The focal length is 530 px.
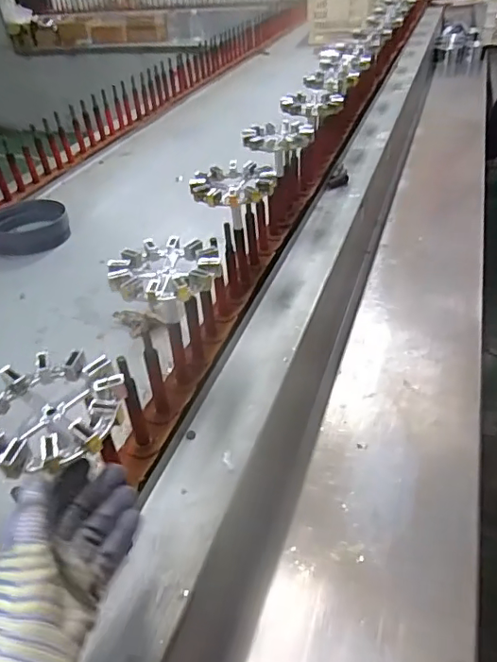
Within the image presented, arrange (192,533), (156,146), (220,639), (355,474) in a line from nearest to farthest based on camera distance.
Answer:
1. (192,533)
2. (220,639)
3. (355,474)
4. (156,146)

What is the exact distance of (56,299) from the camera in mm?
908

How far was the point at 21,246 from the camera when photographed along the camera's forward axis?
41.56 inches

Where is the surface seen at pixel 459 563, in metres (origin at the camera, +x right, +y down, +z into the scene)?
(0.273, 0.301, 0.690)

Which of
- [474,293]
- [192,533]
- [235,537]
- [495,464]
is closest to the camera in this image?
[192,533]

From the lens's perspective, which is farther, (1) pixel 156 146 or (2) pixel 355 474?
(1) pixel 156 146

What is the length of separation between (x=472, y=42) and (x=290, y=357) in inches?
94.11

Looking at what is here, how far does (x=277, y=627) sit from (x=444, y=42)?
2614 mm

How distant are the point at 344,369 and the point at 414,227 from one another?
21.83 inches

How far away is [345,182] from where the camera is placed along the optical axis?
1.183 meters

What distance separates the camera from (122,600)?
499mm

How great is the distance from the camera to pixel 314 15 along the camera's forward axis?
2093 mm

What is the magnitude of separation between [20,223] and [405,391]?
32.21 inches

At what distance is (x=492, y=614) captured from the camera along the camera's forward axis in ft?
4.043

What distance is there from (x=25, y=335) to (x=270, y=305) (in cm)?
39.3

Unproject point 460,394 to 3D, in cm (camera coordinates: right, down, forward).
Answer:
(36.2, 10.8, 90.8)

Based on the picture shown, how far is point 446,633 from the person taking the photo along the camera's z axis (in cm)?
62.6

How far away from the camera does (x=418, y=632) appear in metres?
0.627

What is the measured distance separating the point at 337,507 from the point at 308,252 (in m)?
0.444

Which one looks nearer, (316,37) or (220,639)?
(220,639)

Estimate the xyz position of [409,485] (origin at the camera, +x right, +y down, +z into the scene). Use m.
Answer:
(0.235, 0.226, 0.777)

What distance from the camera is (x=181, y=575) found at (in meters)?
0.515

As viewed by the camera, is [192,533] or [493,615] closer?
[192,533]
